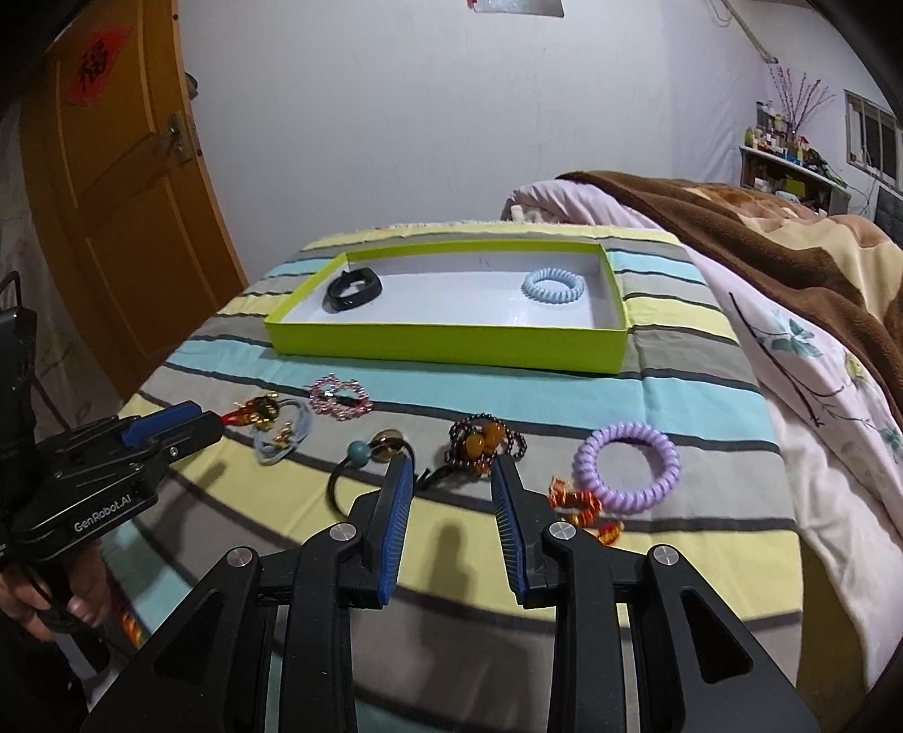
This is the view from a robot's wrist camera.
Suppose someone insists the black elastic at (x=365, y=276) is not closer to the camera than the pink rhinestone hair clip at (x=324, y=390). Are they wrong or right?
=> right
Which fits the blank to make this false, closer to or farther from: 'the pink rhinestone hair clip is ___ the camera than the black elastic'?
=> farther from
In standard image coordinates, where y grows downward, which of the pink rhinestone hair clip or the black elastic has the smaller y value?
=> the black elastic
